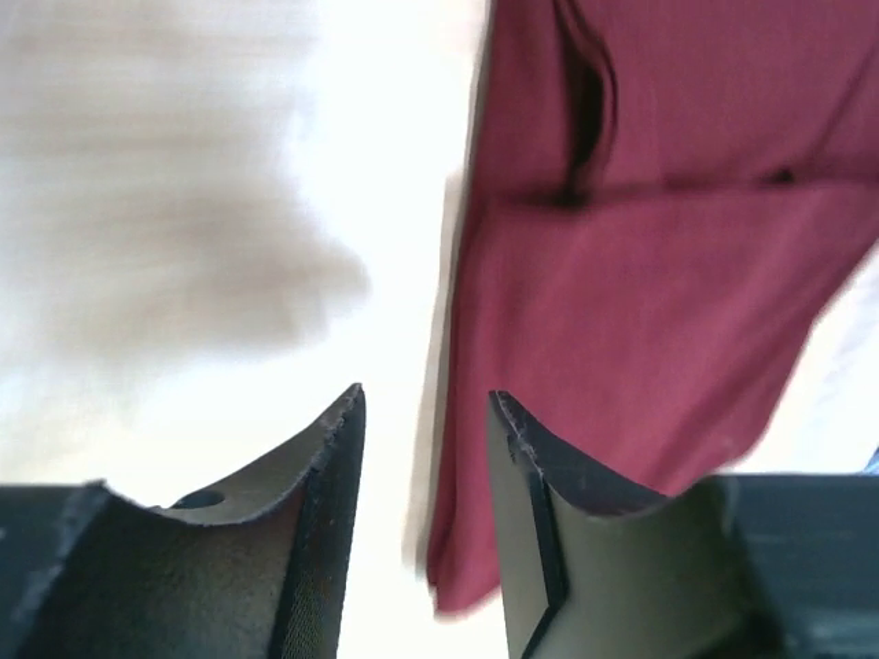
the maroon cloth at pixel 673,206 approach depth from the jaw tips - 3 in
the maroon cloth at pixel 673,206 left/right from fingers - right by 4 in
